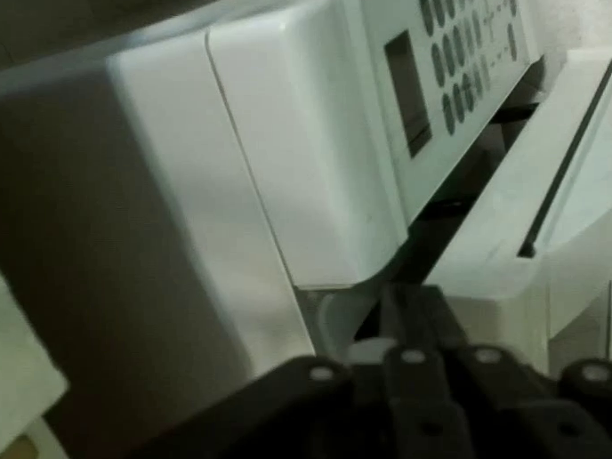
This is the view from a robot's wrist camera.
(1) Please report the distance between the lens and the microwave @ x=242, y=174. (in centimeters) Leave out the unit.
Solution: 18.7
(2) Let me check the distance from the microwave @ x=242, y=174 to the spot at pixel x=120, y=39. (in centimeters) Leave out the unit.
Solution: 6.4
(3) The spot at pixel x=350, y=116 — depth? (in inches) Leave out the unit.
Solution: 7.1
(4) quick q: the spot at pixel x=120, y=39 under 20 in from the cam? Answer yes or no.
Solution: yes
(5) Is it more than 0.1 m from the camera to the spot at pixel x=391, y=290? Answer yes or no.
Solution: yes
